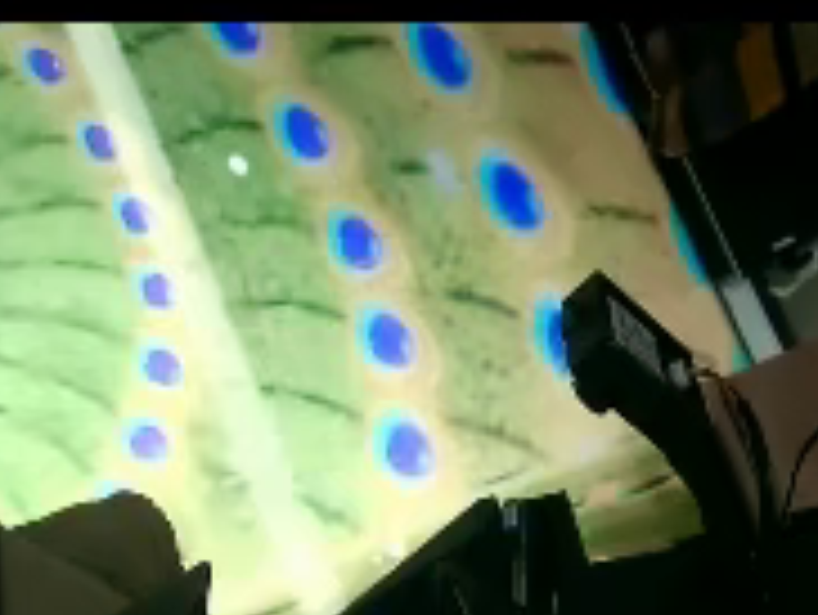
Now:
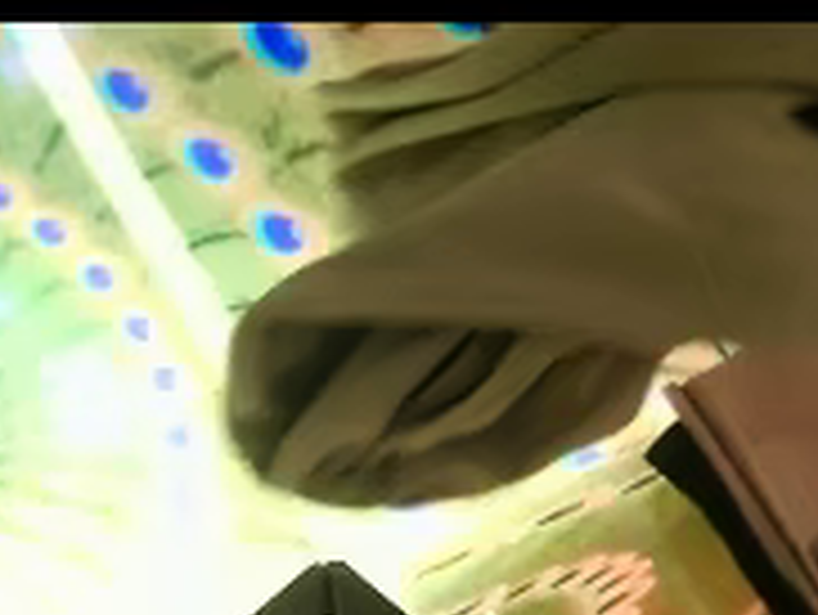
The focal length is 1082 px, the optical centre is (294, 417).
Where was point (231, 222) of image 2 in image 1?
[259, 98]
